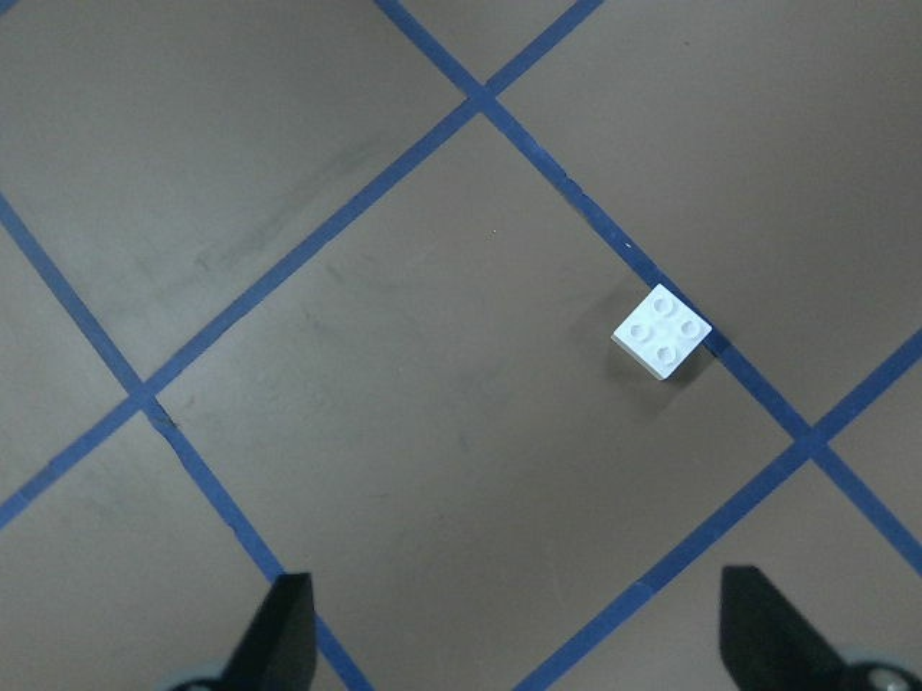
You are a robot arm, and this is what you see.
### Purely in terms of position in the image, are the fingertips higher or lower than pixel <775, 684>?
higher

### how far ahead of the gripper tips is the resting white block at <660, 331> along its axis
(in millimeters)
154 millimeters

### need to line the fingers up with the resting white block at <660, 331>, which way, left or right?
right

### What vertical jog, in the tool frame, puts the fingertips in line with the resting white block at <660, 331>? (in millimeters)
47 millimeters up

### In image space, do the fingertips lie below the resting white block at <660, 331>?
yes

